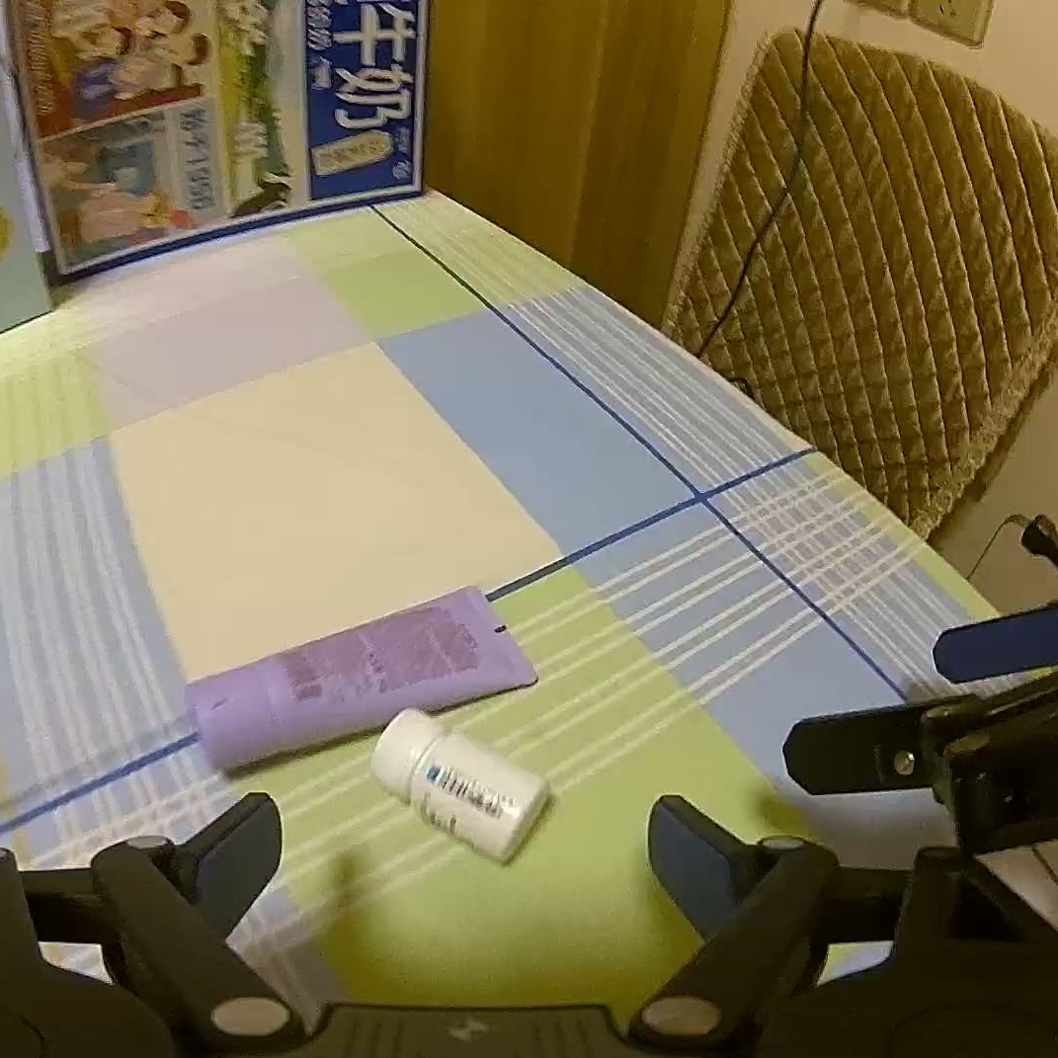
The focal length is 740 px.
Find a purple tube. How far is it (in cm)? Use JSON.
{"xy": [361, 678], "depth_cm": 22.3}
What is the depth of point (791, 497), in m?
0.32
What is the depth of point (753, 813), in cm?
22.1
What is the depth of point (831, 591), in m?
0.28
